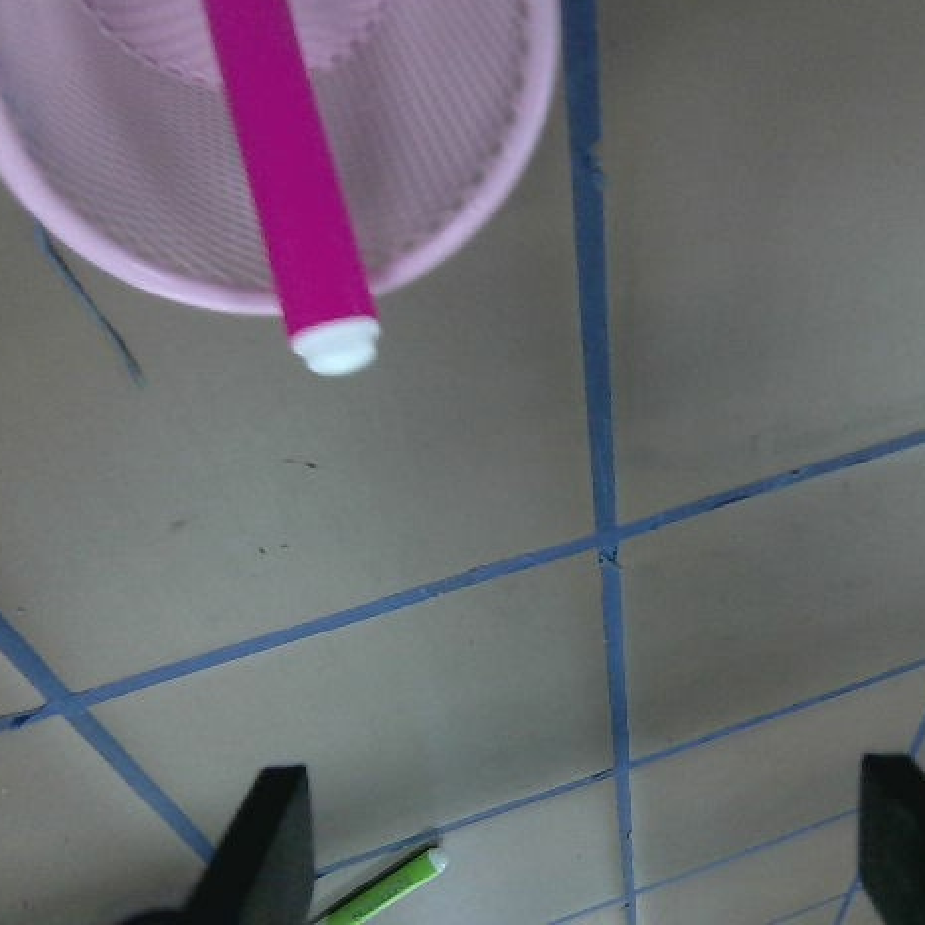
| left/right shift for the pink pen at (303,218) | 1.8 inches to the left |
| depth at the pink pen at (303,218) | 5.7 inches |
